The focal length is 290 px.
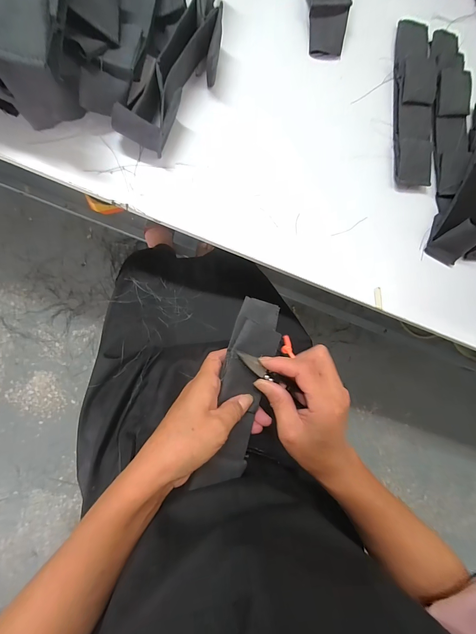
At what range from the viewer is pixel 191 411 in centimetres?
22.7

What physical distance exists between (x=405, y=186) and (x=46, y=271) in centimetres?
110.9

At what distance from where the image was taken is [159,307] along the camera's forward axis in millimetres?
468

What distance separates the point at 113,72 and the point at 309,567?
423 mm

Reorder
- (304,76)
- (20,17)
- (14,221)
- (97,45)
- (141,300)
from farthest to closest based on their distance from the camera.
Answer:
1. (14,221)
2. (141,300)
3. (304,76)
4. (97,45)
5. (20,17)

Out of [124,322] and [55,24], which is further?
[124,322]

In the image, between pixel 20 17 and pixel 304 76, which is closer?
pixel 20 17

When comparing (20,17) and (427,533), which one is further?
(427,533)

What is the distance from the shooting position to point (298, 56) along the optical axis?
0.35 m

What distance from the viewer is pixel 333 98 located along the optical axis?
35.9 cm

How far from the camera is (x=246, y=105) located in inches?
13.44

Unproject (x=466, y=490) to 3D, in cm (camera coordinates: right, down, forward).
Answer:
(103.2, 78.2, 130.4)

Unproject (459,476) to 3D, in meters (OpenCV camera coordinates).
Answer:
(0.989, 0.711, 1.289)

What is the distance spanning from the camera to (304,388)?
23.7 cm

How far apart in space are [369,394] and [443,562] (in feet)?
3.31

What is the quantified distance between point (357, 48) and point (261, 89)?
13.4 cm

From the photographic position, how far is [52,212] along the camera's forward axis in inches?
40.30

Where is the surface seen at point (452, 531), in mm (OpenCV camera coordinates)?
(954, 954, 1287)

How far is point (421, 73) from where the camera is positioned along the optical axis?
358 millimetres

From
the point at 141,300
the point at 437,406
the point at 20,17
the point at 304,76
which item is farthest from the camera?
the point at 437,406

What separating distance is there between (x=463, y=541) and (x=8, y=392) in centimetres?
198.7

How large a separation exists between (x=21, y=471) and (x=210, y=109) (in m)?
1.31

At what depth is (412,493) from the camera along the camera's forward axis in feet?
4.13
